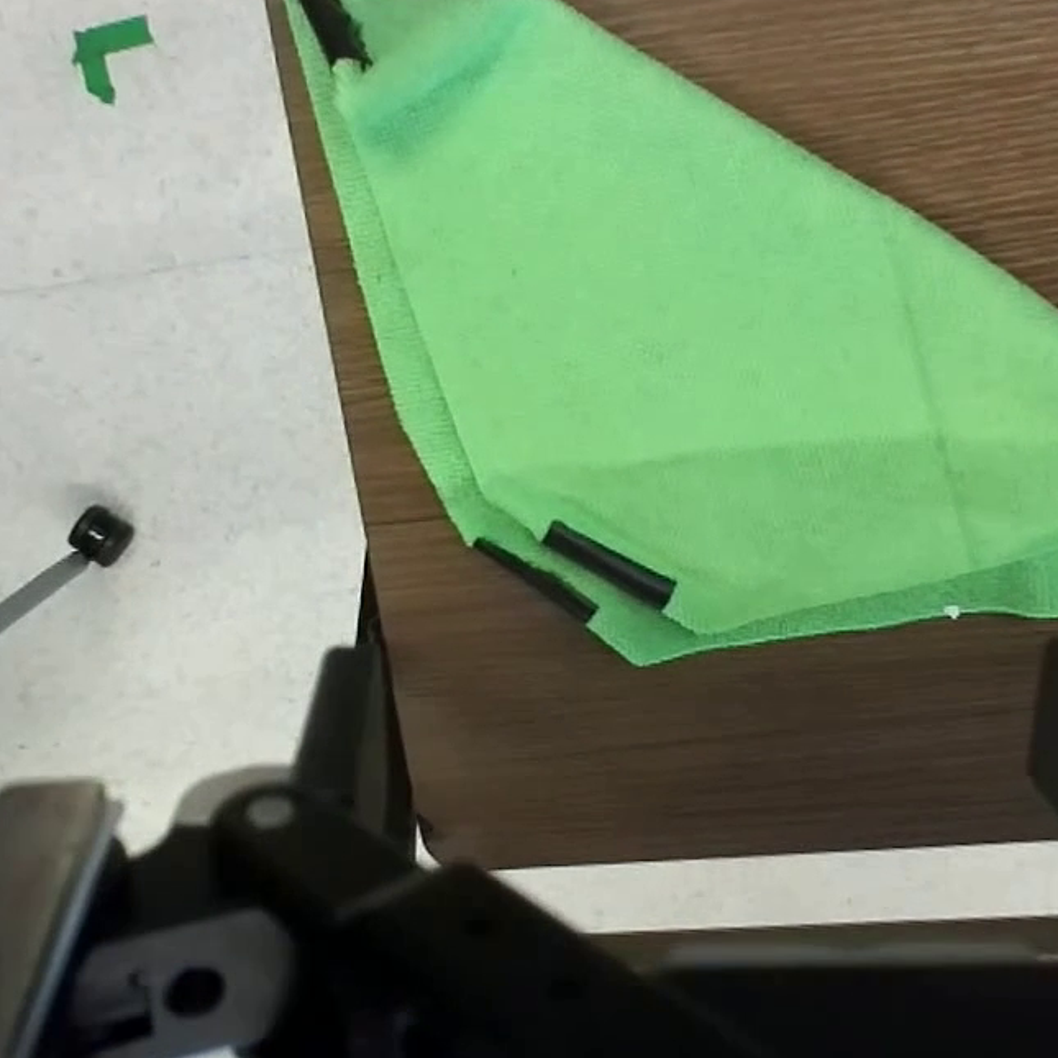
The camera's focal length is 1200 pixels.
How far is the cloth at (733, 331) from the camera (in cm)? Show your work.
Physical span: about 16.5 cm
Edges: (564, 607), (834, 168)
Span in pixels = sqrt((834 - 564)^2 + (607 - 168)^2) = 515 px
Distance from the camera = focal length * physical span / span in pixels = 1200 * 16.5 / 515 = 38.4 cm
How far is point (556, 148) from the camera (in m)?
0.379
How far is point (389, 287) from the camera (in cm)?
40.0
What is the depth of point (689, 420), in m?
0.397
